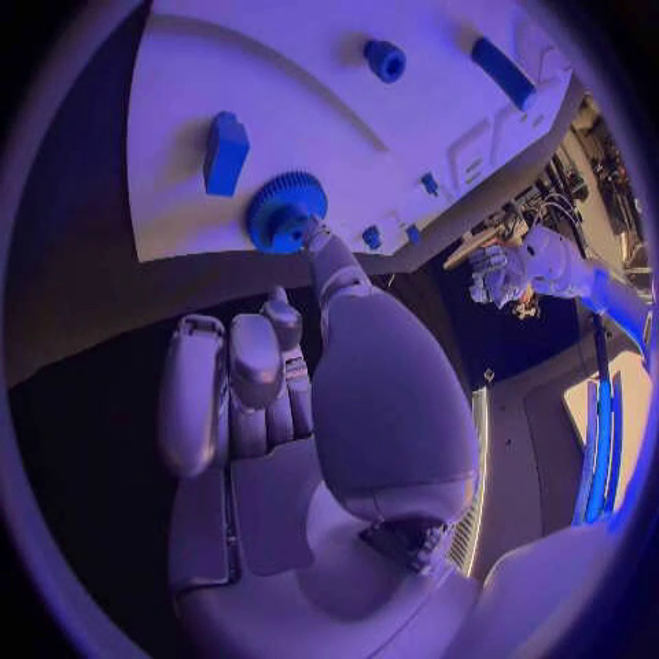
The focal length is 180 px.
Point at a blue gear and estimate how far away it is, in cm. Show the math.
Location: (280, 213)
Endpoints: (257, 249), (311, 176)
Size in pixels = sqrt((311 - 257)**2 + (249 - 176)**2) = 91 px
Real size ~ 5.7 cm
Distance from the camera = focal length * real size / size in pixels = 180 * 5.7 / 91 = 11.3 cm
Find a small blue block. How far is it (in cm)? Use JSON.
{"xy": [227, 147], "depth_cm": 4.8}
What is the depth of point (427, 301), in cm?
181.0
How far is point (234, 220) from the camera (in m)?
0.109
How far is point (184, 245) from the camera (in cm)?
10.0
